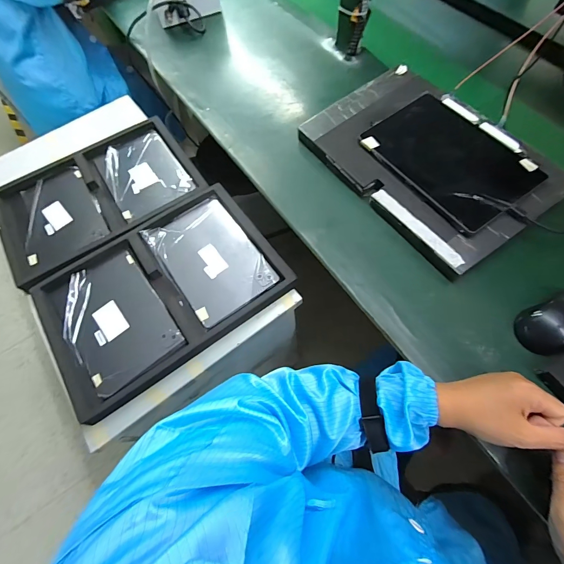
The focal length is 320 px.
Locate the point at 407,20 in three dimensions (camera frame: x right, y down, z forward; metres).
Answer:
(0.359, -0.749, 0.923)

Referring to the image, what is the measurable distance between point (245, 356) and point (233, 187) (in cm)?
60.0

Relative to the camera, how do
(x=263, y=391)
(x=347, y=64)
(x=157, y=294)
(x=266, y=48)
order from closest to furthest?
(x=263, y=391), (x=157, y=294), (x=347, y=64), (x=266, y=48)

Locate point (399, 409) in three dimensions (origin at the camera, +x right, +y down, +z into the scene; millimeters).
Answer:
(135, 146, 365)

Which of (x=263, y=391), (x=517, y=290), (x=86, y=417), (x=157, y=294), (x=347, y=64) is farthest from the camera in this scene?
(x=347, y=64)

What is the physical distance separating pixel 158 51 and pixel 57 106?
1.362ft

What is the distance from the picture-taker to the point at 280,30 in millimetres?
775

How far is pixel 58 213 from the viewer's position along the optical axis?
0.710 m

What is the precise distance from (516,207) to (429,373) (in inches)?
11.22

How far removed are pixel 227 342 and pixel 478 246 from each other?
0.441m

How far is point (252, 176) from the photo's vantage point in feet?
1.970

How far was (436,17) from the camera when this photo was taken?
2.926ft

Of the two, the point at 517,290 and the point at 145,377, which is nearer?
the point at 517,290

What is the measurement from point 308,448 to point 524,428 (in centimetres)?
22.9

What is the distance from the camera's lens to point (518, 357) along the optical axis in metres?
0.428

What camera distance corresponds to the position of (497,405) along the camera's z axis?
343 millimetres

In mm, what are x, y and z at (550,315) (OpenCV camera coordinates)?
(370, 47, 439)

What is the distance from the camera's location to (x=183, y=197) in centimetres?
70.4

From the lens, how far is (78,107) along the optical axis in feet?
3.233

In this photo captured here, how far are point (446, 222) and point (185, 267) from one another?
0.470 meters

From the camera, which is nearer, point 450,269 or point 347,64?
point 450,269

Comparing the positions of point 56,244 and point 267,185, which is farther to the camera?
point 56,244

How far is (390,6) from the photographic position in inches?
36.04
